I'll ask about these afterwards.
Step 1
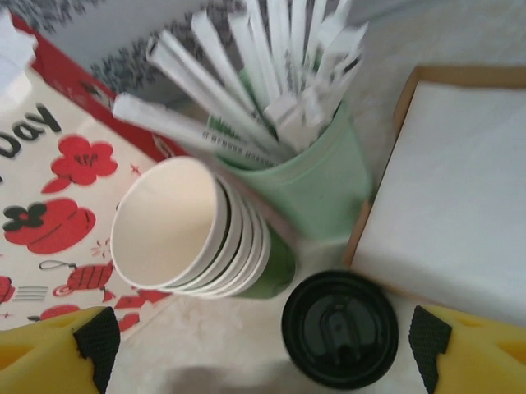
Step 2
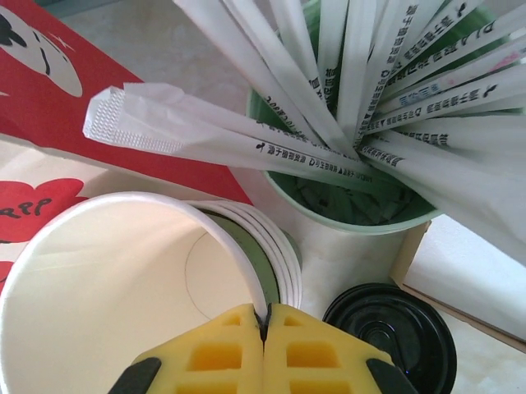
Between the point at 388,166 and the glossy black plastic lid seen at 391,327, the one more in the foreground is the point at 388,166.
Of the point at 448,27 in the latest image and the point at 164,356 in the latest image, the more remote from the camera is the point at 448,27 in the latest image.
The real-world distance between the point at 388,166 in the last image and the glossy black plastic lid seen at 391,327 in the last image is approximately 0.145 m.
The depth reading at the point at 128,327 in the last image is 0.139 m.
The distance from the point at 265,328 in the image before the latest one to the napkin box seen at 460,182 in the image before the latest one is 0.229 m.
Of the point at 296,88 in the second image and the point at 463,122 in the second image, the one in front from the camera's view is the point at 463,122 in the second image.
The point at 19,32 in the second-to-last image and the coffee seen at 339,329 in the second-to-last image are 0.320 m apart.
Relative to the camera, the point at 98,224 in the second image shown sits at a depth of 0.106 m.
